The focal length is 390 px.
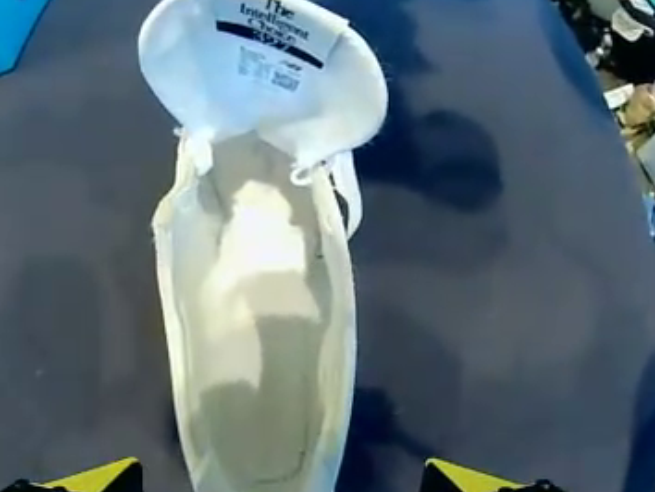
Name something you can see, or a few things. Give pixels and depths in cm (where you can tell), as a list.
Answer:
- dark table (13, 291): 21.2 cm
- white shoe (256, 291)

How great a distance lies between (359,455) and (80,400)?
0.599 ft

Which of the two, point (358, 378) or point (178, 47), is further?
point (358, 378)

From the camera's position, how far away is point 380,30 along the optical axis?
324mm

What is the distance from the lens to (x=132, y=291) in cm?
22.5

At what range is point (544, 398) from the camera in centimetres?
24.0

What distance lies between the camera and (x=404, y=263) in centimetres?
25.4

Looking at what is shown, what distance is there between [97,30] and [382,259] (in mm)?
344

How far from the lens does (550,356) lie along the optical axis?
0.250 m

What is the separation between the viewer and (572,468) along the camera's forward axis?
0.741 feet

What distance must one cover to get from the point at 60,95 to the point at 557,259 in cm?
43.4

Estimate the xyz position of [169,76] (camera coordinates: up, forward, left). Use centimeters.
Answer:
(5.6, 10.9, 4.8)

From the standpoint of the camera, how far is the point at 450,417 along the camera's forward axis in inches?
8.95

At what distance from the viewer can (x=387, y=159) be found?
0.910 ft

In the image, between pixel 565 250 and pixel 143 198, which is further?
pixel 565 250

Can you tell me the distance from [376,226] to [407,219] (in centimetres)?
2.4

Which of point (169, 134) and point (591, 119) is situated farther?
point (591, 119)

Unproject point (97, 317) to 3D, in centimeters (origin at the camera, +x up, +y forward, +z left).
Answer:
(-4.1, 21.7, 14.7)
